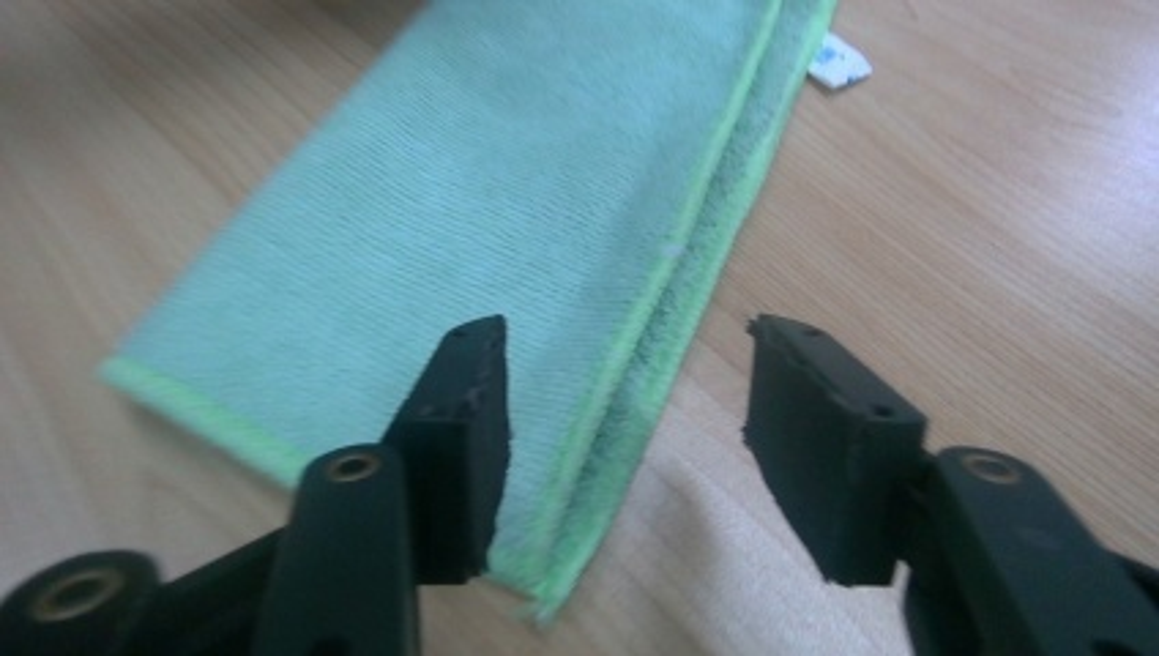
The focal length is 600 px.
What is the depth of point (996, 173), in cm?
18.5
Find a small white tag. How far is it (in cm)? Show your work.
Location: (837, 66)
Edge pixels: (818, 52), (858, 79)
Size in pixels = sqrt((858 - 818)^2 + (79 - 52)^2) = 48 px
Real size ≈ 1.7 cm
Distance from the camera = focal length * real size / size in pixels = 600 * 1.7 / 48 = 21.2 cm
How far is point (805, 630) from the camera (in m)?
0.125
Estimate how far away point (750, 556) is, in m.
0.132
